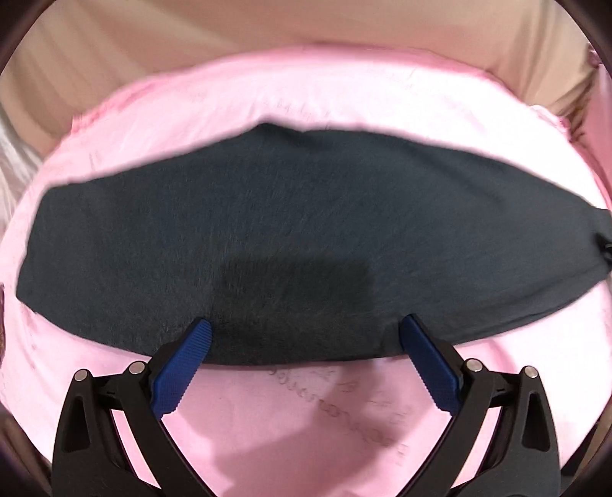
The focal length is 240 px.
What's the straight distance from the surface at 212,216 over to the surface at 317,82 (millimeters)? ~277 mm
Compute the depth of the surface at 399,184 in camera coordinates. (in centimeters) ~17.0 cm
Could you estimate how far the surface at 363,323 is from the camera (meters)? ~0.124 m
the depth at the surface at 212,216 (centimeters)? ~16.2 cm
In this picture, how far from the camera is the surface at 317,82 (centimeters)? ~29.1 cm
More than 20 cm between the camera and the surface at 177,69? yes
